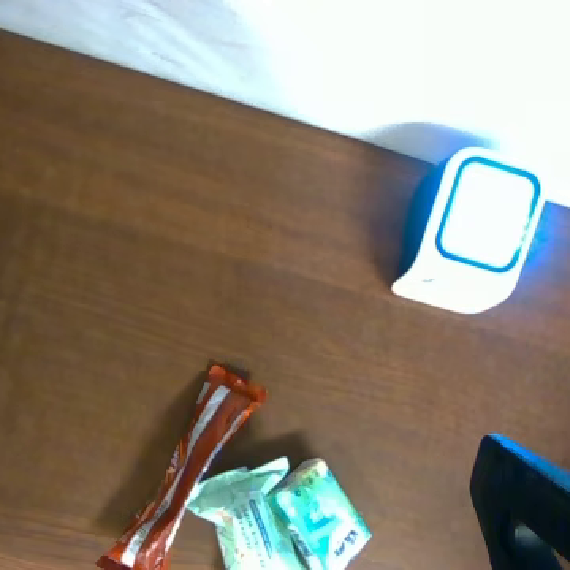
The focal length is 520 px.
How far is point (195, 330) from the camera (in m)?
0.452
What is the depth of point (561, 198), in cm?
51.9
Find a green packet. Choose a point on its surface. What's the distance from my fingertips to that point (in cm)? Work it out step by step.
Where the fingertips would meet: at (218, 469), depth ~ 9.5 cm
Green packet: at (314, 509), depth ~ 39.7 cm
Forward = object depth - fingertip depth = 39.7 - 9.5 = 30.2 cm
Right of the fingertips ~ 7.1 cm
Down from the fingertips ~ 13.8 cm
Straight-line distance = sqrt(forward**2 + right**2 + down**2) = sqrt(30.2**2 + 7.1**2 + 13.8**2) = 34.0 cm
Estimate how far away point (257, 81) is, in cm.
47.1
